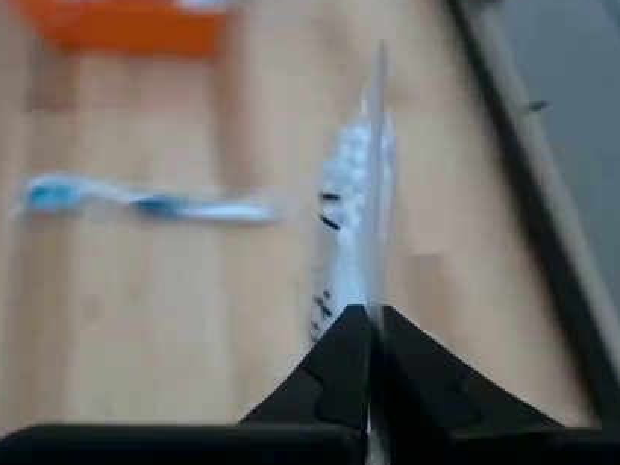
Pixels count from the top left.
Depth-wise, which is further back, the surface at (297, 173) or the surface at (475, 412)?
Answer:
The surface at (297, 173).
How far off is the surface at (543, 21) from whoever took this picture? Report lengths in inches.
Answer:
74.7 inches.
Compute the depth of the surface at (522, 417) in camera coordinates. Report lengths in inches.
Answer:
2.3 inches.
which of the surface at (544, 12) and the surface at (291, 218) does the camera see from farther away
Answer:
The surface at (544, 12).
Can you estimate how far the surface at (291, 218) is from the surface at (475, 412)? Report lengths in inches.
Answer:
11.6 inches.
